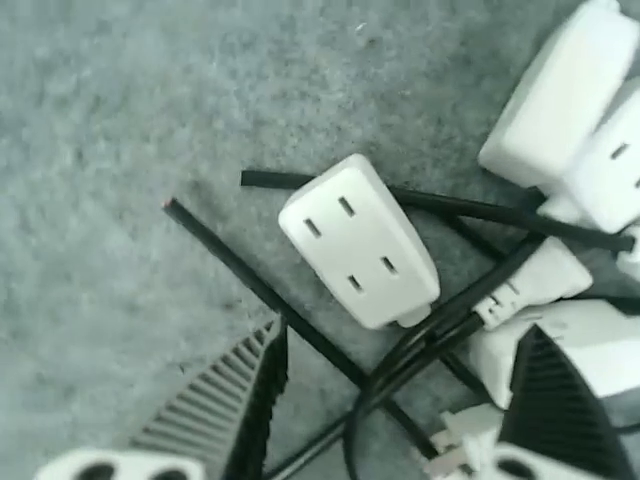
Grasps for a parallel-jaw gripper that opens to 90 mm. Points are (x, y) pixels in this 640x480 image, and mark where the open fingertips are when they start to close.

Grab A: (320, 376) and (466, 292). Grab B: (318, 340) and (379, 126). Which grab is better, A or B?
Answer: B

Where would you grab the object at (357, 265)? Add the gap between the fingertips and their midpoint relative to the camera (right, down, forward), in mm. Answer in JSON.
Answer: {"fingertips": [[288, 292], [418, 190]], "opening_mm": 57, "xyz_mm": [12, 0, 154]}

